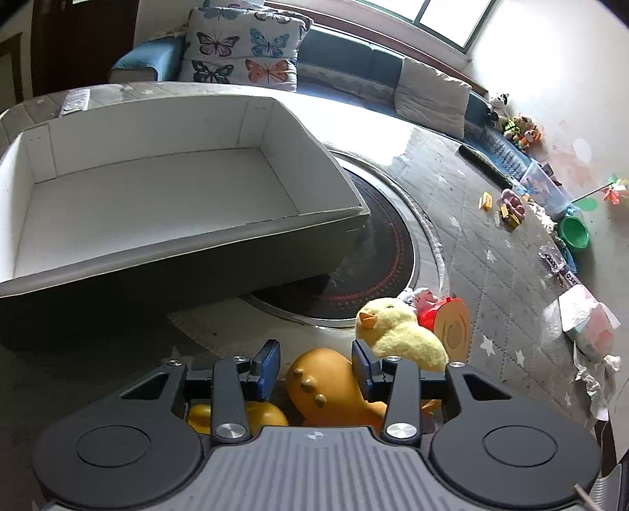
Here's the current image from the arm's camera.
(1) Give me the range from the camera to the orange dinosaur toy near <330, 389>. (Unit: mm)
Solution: 133 mm
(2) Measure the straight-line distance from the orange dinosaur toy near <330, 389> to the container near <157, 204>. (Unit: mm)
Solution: 209 mm
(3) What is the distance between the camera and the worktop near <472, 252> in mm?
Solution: 348 mm
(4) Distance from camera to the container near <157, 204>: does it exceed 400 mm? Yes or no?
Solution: no
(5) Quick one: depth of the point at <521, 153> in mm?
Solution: 1691 mm
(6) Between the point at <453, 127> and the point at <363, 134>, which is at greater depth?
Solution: the point at <453, 127>
